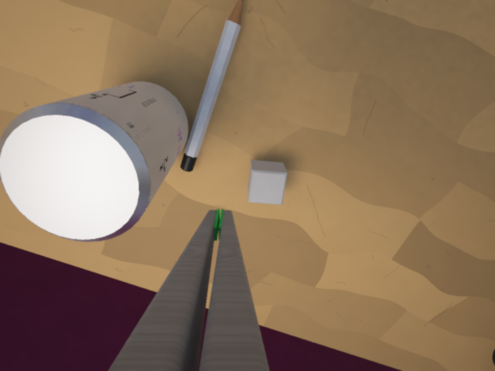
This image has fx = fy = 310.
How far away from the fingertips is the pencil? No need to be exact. 4in.
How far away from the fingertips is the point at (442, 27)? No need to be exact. 8in.
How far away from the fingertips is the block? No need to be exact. 3in.
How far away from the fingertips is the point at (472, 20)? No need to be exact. 9in.
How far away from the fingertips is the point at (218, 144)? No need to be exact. 4in.
